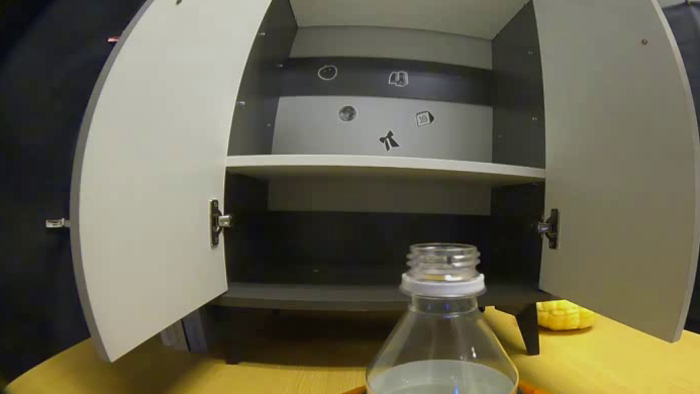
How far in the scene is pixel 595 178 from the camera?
293 mm

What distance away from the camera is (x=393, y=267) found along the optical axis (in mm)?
622

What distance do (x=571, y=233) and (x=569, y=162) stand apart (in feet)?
0.362

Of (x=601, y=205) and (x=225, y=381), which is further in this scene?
(x=225, y=381)

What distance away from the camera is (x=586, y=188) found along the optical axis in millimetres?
310

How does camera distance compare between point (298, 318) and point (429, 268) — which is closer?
point (429, 268)

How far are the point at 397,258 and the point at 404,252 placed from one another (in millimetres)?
21

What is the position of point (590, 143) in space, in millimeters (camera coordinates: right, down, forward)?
(280, -84, 306)

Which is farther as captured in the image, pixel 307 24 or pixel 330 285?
pixel 307 24

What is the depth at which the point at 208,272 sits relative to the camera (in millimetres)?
370

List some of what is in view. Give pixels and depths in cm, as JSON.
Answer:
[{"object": "grey cabinet", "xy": [386, 167], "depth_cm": 42.7}, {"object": "table", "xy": [664, 374], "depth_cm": 22.4}]

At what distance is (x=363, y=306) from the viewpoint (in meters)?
0.398

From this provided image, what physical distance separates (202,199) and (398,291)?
303 mm

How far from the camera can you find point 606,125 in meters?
0.274

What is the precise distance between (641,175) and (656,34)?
18.2 centimetres

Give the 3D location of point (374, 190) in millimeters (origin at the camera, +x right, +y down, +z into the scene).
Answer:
(50, -16, 673)

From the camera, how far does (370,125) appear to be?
0.710 meters

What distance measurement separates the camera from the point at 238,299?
1.306ft
